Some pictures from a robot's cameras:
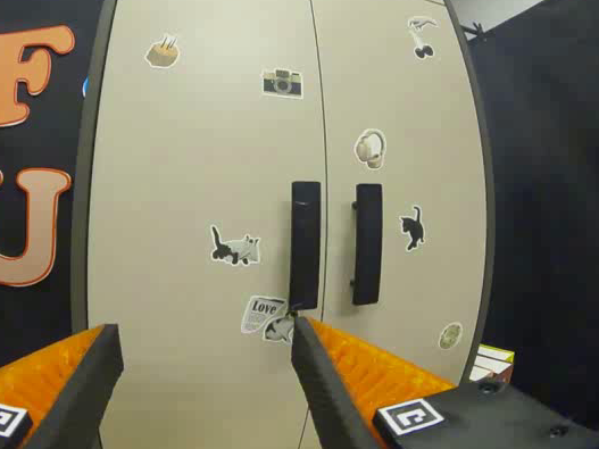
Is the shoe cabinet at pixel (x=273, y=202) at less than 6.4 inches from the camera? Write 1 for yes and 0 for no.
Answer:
0
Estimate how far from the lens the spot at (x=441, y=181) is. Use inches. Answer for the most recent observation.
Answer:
17.8 inches
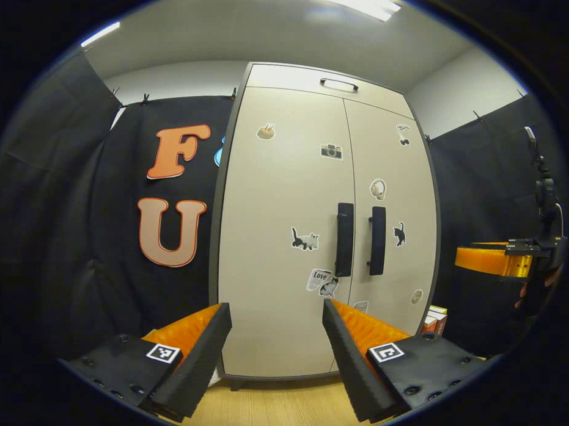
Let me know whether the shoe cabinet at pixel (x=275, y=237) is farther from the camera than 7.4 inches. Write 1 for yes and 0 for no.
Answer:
1
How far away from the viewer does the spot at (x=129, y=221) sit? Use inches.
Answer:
26.3 inches
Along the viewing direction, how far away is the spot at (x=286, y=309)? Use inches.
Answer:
12.9 inches
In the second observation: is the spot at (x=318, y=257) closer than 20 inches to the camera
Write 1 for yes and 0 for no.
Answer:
1
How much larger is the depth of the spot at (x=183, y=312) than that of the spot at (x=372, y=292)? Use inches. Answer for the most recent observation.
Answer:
13.3 inches
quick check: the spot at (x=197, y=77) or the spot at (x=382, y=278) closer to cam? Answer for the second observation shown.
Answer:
The spot at (x=382, y=278)
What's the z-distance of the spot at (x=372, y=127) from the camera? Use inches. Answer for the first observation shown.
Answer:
16.6 inches
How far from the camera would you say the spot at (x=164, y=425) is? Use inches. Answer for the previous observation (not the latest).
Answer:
14.0 inches
